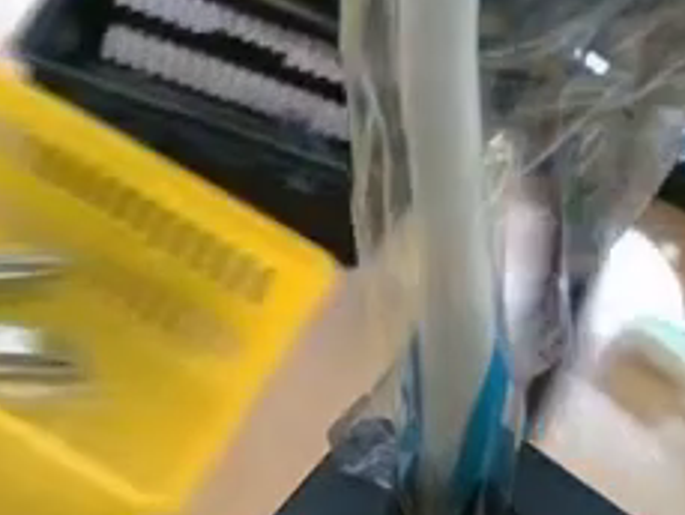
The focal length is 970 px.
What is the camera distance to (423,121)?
0.086 meters

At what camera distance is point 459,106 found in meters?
0.085

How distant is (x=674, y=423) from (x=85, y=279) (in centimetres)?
23.9

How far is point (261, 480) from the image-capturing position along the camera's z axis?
29.0 cm

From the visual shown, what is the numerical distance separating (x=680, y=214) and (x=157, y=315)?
34.5cm

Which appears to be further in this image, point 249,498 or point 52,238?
point 52,238

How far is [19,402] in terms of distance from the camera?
0.272m

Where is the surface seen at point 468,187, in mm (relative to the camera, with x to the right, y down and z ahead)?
(11, -6, 87)

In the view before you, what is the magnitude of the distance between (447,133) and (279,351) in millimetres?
175

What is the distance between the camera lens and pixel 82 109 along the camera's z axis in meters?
0.330

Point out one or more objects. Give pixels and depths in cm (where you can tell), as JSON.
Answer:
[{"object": "clear wrapper", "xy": [420, 103]}, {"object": "handle", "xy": [432, 492], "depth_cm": 9.2}]

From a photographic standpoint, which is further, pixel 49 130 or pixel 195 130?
pixel 195 130

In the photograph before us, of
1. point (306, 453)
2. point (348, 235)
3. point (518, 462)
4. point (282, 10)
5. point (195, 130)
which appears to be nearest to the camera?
point (518, 462)

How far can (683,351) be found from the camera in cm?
42.6

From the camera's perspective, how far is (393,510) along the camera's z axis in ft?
0.264

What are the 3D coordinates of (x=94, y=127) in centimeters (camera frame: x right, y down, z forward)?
(-7.5, -3.9, 29.3)

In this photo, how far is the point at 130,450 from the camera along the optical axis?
0.908 feet

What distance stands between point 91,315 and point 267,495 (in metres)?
0.081
